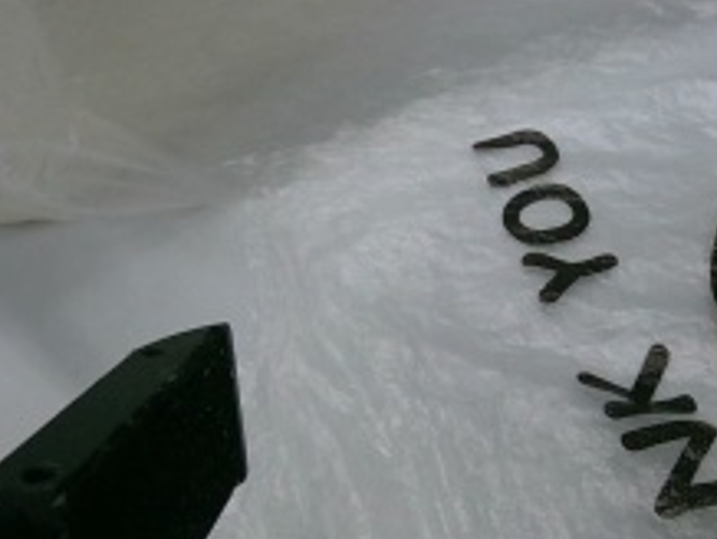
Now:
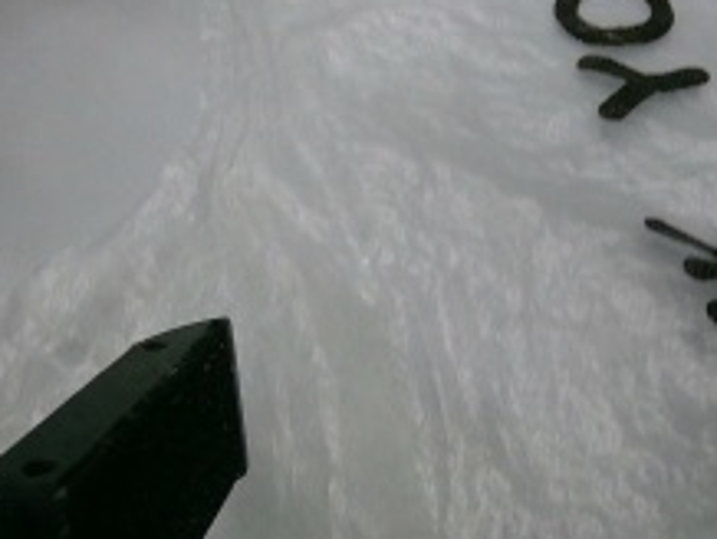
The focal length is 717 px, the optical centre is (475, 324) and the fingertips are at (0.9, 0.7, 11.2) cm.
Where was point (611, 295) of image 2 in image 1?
[555, 434]
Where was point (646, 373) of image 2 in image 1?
[582, 489]
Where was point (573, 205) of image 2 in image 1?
[525, 369]
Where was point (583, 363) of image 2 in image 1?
[539, 486]
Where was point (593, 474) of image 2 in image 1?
out of view
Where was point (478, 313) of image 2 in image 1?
[464, 457]
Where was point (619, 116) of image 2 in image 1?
[554, 299]
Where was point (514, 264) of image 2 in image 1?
[486, 418]
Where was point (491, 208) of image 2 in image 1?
[467, 378]
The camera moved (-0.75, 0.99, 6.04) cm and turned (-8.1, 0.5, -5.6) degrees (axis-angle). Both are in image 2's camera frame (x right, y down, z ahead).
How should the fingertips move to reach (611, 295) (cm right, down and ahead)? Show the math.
Same point in image 1: (555, 434)
Lens distortion: small
Corrected for the turn = (555, 434) rotated by (8.1, -0.5, 5.6) degrees = (542, 339)
Parallax in x = 542 - 611 = -69 px
Pixels from centre = 542 - 475 = 67 px
Depth = (focal length · move right - pixels from centre · move ahead) / parallax = (717 · (-0.75) - 67 · 6.04) / (-69) = (-537.75 - 404.68) / (-69) = -942.43 / (-69) = 13.7 cm
Right of the camera = (x - centre x) · depth / focal length = (611 - 475) · 13.7 / 717 = 2.6 cm
Down from the camera = (y - centre y) · depth / focal length = (295 - 324) · 13.7 / 717 = -0.6 cm
From the fingertips = (right, down, depth) - fingertips = (2.6, -0.6, 13.7) - (0.9, 0.7, 11.2) = (1.7, -1.3, 2.5) cm
Is that point where the fingertips would close? no
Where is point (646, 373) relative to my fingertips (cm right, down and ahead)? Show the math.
Same point in image 1: (582, 489)
Lens distortion: small
Corrected for the turn = (582, 489) rotated by (8.1, -0.5, 5.6) degrees = (562, 394)
Parallax in x = 562 - 646 = -84 px
Pixels from centre = 562 - 475 = 87 px
Depth = (focal length · move right - pixels from centre · move ahead) / parallax = (717 · (-0.75) - 87 · 6.04) / (-84) = (-537.75 - 525.48) / (-84) = -1063.23 / (-84) = 12.7 cm
Right of the camera = (x - centre x) · depth / focal length = (646 - 475) · 12.7 / 717 = 3.0 cm
Down from the camera = (y - centre y) · depth / focal length = (373 - 324) · 12.7 / 717 = 0.9 cm
From the fingertips = (right, down, depth) - fingertips = (3.0, 0.9, 12.7) - (0.9, 0.7, 11.2) = (2.1, 0.2, 1.5) cm
Is that point where the fingertips would close? maybe
